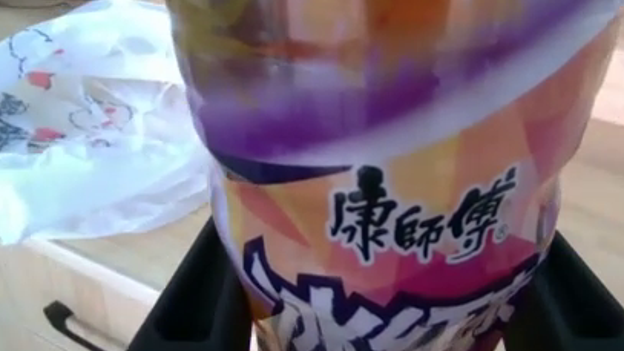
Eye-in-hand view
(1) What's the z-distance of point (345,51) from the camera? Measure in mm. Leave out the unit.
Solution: 59
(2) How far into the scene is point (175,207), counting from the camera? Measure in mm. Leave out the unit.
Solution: 392
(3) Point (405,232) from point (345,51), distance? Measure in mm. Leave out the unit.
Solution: 27
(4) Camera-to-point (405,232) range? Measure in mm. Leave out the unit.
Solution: 71
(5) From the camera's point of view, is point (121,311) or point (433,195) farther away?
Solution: point (121,311)
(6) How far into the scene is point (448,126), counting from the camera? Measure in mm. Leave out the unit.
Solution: 63
